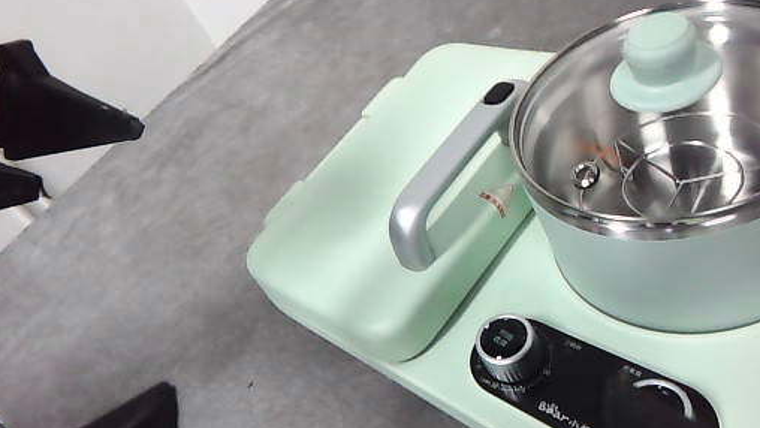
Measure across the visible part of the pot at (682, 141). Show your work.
Actual size ≈ 16.4 cm
Opposite edges: (623, 17), (623, 319)
Size in the image = 319 − 17 = 302 px
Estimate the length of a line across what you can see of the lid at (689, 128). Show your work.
Actual size ≈ 10.3 cm
Opposite edges: (659, 8), (714, 227)
Size in the image = √((714 − 659)² + (227 − 8)²) = 226 px
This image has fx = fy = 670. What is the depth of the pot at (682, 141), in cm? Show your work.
Distance = focal length × actual size ÷ size in the image = 670 × 16.4 ÷ 302 = 36.4 cm
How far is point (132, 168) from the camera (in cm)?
84.0
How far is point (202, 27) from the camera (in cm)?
163.4
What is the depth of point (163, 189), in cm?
77.6
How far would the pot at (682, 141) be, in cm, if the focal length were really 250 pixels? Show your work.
Distance = focal length × actual size ÷ size in the image = 250 × 16.4 ÷ 302 = 13.6 cm
